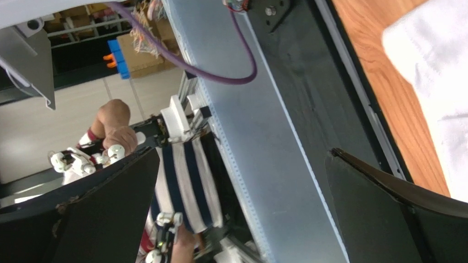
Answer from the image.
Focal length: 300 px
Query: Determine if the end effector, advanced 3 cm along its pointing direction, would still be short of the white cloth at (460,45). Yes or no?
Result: Yes
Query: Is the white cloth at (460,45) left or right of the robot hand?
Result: Right
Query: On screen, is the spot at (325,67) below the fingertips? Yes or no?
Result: No
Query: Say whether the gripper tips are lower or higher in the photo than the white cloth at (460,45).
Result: Lower
